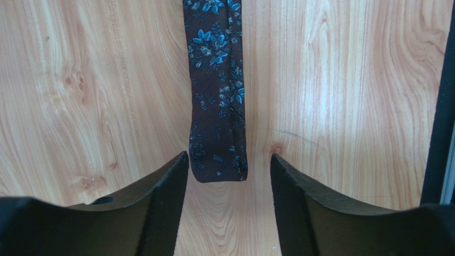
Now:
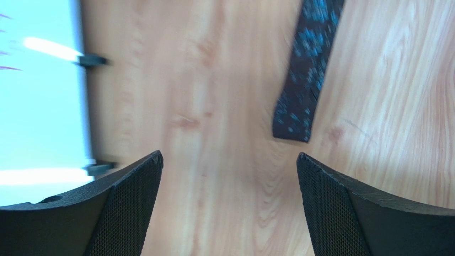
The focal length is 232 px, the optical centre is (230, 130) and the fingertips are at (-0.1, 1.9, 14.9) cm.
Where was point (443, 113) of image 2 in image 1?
[388, 96]
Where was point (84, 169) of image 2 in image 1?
out of view
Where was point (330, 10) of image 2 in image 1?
out of view
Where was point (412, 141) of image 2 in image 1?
[362, 137]
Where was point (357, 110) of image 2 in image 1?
[294, 116]
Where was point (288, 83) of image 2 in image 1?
[197, 109]
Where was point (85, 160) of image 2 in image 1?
out of view
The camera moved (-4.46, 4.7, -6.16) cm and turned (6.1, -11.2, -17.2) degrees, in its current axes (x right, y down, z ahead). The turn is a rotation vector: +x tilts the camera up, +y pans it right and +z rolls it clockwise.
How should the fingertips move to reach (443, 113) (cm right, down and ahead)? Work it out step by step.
Match in image 1: (388, 96)
Lens distortion: small
Without the rotation = (388, 96) rotated by (-6.1, 11.2, 17.2) degrees = (465, 181)
Parallax in y = 181 - 113 = 68 px
Pixels from centre = 181 - 130 = 51 px
Depth = (focal length × move down - pixels from centre × move ahead) / parallax = (232 × 4.7 - 51 × (-6.16)) / 68 = (1090.4 - (-314.16)) / 68 = 1404.56 / 68 = 20.7 cm
Right of the camera ≈ 19.3 cm
Down from the camera ≈ -1.5 cm
Offset = (right, down, depth) - fingertips = (19.3, -1.5, 20.7) - (-0.1, 1.9, 14.9) = (19.4, -3.4, 5.8) cm
Between the fingers? no
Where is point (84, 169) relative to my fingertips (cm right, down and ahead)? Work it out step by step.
Match in image 1: out of view, so can't triangulate
Depth ≈ 31.0 cm
Right of the camera ≈ -19.8 cm
Down from the camera ≈ 5.3 cm
Offset = (right, down, depth) - fingertips = (-19.8, 5.3, 31.0) - (-0.1, 1.9, 14.9) = (-19.7, 3.4, 16.1) cm
Between the fingers? no
